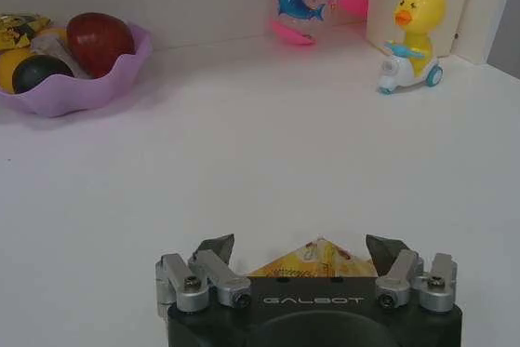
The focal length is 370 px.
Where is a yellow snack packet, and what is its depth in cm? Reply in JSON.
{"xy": [11, 31], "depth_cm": 41.7}
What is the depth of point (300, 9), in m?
0.518
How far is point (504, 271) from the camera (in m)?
0.239
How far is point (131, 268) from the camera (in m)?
0.248
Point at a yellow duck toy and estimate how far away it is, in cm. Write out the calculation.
Location: (420, 9)
Opposite edges: (394, 18), (432, 28)
Size in pixels = √((432 − 394)² + (28 − 18)²) = 39 px
Actual size ≈ 4.3 cm
Distance = focal length × actual size ÷ size in pixels = 370 × 4.3 ÷ 39 = 40.8 cm
